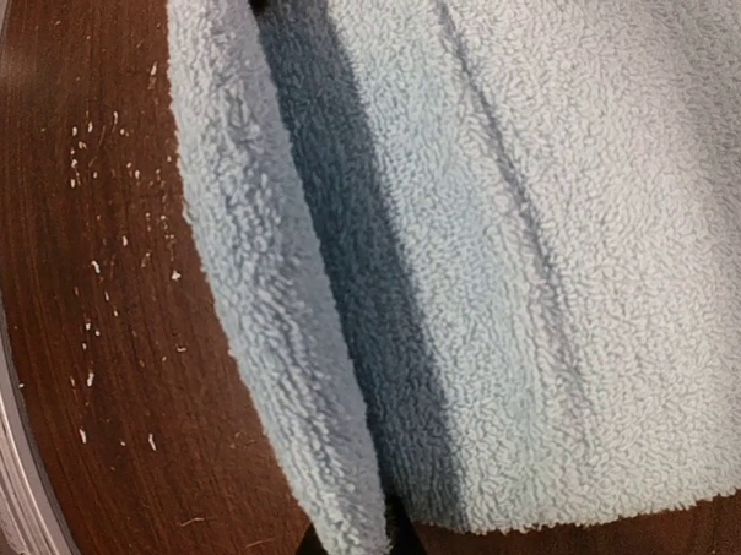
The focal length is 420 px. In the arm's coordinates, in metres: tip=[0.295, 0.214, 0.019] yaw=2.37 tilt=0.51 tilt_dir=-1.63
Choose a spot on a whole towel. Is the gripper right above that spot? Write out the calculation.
Whole towel: pixel (464, 213)
Where the gripper would land: (373, 496)
Error right in the image ≈ 0.024 m
Error up in the image ≈ 0.070 m
Image right, in the arm's axes = (cos(yaw), sin(yaw)) = (cos(2.37), sin(2.37)) = (-0.717, 0.697)
Image up, in the arm's axes = (-sin(yaw), cos(yaw)) = (-0.697, -0.717)
Move = error right × image right + error up × image up = 0.024 × (-0.717, 0.697) + 0.070 × (-0.697, -0.717) = (-0.066, -0.033) m
New position = tip + move = (0.295, 0.214) + (-0.066, -0.033) = (0.229, 0.181) m
Distance to move = √((-0.066)² + (-0.033)²) = 0.074 m
Lined up (within 0.02 m)? 0.074 ≥ 0.02, so no
